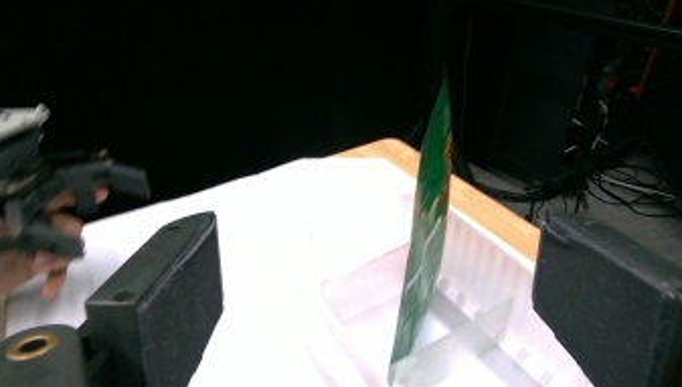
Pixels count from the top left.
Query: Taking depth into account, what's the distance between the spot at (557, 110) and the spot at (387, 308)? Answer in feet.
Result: 4.9 ft.
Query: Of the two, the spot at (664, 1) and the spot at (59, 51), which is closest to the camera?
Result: The spot at (59, 51).
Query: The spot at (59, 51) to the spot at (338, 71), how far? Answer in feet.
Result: 3.0 ft.
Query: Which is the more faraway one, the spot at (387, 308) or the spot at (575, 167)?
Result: The spot at (575, 167).
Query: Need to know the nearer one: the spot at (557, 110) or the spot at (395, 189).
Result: The spot at (395, 189).
